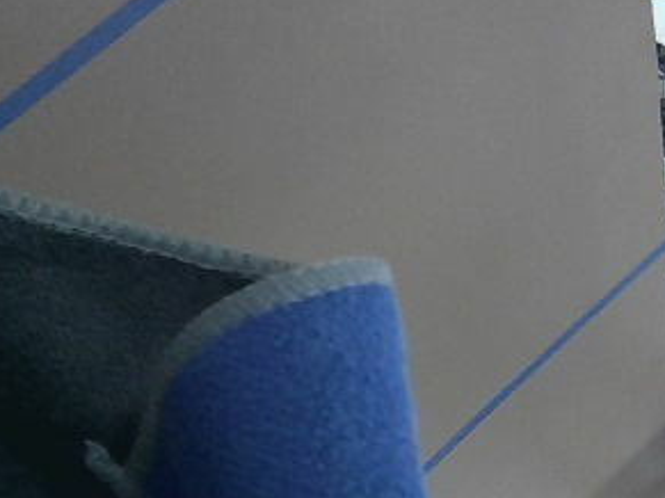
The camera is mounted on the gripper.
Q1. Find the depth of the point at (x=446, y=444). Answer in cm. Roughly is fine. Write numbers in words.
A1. Seventy-one centimetres

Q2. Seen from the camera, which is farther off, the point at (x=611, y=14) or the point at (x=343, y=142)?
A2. The point at (x=611, y=14)

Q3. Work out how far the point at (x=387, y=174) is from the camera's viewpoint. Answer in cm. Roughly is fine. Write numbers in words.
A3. Fifty-seven centimetres

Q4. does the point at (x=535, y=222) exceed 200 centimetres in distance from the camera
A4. No

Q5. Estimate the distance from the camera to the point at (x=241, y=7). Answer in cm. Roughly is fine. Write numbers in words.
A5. Forty-six centimetres

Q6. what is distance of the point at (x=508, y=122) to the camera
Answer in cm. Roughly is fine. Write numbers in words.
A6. Sixty-two centimetres

